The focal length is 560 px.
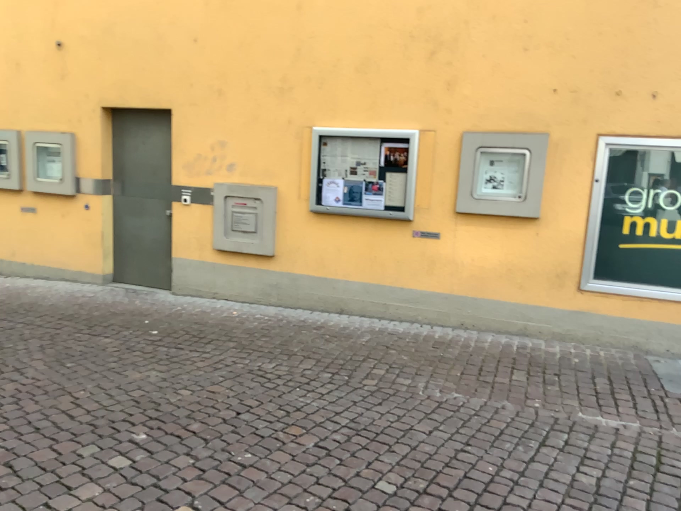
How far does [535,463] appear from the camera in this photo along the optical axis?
9.51 ft

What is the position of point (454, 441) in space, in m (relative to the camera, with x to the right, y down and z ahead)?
(0.66, 1.03, 3.10)

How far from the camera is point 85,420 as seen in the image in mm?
3104

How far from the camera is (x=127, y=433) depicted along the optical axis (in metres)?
2.98

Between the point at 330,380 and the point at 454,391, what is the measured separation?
872mm

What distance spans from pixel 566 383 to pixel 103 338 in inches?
149

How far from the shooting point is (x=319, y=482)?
2.62 meters

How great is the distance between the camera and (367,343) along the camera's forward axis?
196 inches

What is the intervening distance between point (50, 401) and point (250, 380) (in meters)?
1.25

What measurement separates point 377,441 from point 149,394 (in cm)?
151

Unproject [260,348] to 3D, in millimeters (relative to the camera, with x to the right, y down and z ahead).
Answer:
(-631, 789, 4770)

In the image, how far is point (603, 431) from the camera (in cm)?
331

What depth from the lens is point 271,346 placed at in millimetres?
4867

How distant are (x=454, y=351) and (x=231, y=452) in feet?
7.98

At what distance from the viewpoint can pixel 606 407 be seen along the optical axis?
3.65 meters

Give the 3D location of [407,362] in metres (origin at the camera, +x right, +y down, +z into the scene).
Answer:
(0.57, 0.84, 4.45)

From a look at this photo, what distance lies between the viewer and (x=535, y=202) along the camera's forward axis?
4.95 meters
